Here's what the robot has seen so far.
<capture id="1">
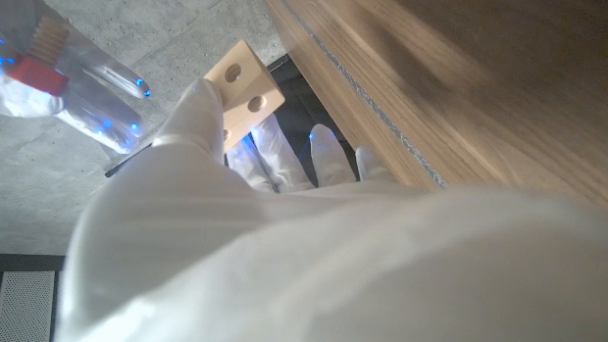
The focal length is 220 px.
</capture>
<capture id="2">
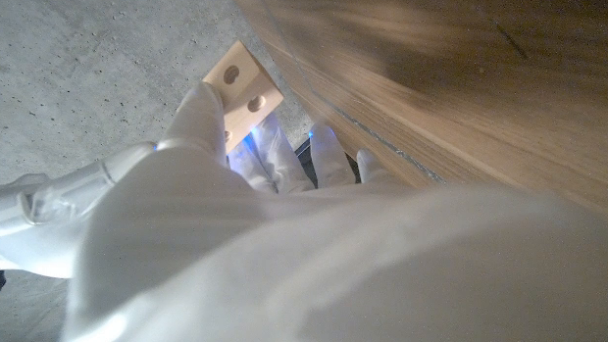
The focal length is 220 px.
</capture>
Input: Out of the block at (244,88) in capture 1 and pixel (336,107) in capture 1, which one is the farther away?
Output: pixel (336,107) in capture 1
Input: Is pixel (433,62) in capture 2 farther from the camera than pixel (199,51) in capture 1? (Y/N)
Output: N.
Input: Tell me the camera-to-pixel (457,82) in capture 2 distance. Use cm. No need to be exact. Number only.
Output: 16
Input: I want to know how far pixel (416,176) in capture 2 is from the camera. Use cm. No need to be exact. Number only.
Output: 35
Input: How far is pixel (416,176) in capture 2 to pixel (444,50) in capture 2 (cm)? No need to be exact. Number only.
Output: 23
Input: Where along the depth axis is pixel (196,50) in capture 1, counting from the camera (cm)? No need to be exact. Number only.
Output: 72
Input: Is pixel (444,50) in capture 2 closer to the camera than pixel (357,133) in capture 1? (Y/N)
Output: Y.
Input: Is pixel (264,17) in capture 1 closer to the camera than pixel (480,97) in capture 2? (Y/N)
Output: N.
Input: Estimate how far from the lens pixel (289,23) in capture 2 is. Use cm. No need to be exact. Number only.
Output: 34
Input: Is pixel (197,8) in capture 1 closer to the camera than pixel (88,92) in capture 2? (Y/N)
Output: N.
